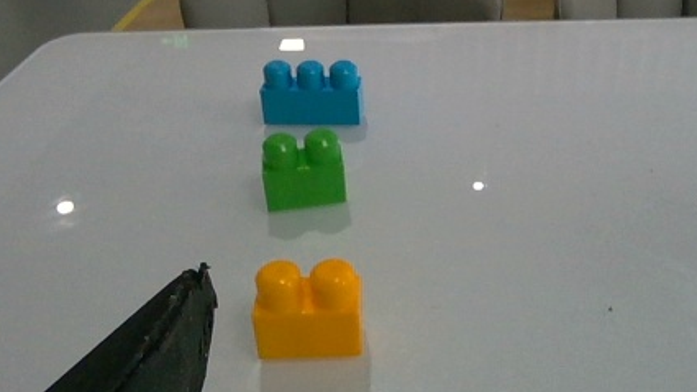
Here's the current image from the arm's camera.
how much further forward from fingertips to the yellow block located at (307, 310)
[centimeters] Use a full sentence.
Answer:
In the gripper's forward direction, the gap from the tips to the yellow block located at (307, 310) measures 19.6 cm.
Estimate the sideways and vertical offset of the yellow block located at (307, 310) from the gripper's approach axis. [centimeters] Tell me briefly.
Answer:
The gripper should go 6.3 cm left and 21.5 cm down.
